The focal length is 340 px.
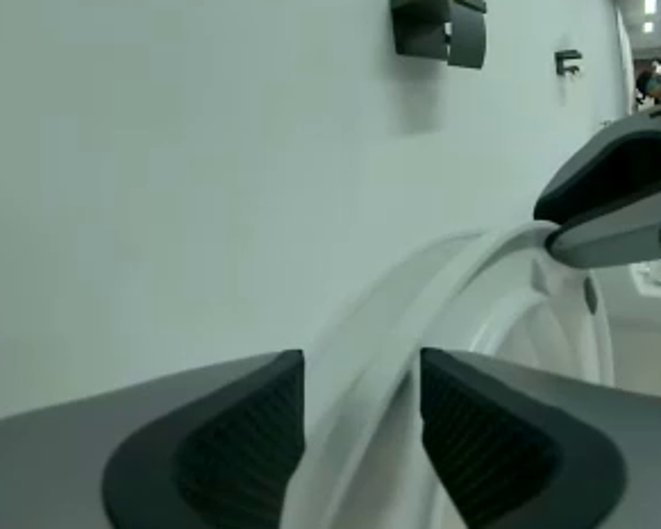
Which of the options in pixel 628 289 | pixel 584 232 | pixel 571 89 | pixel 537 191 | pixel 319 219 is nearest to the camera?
pixel 584 232

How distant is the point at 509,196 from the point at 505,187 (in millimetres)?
43

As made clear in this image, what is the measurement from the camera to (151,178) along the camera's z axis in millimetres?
321

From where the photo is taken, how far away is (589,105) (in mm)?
1541

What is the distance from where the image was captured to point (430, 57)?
48.0 centimetres

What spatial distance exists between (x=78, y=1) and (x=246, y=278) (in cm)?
34.7

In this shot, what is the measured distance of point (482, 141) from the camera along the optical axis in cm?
72.5

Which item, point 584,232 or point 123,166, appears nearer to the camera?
point 584,232

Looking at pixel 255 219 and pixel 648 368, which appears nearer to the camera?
pixel 255 219

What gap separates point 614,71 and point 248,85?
3.77 meters

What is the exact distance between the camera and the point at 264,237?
16.57 inches

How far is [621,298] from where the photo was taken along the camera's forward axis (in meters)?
0.77

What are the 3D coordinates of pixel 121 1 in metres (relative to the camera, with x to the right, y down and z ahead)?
(-0.215, -0.244, 0.246)

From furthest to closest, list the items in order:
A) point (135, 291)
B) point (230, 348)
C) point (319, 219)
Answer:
point (319, 219), point (230, 348), point (135, 291)

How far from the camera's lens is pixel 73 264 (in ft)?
0.96

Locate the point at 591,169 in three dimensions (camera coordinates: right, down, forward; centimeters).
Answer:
(16.3, -5.3, 17.2)

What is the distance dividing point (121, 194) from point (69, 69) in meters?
0.13

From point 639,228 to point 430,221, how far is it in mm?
518

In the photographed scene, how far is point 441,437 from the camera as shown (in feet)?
0.31

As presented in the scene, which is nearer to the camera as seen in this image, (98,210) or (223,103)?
(98,210)

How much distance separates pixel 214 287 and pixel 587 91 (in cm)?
218.2

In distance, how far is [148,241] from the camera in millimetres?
335

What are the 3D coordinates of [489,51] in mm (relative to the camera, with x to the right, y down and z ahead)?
(399, -522, 687)
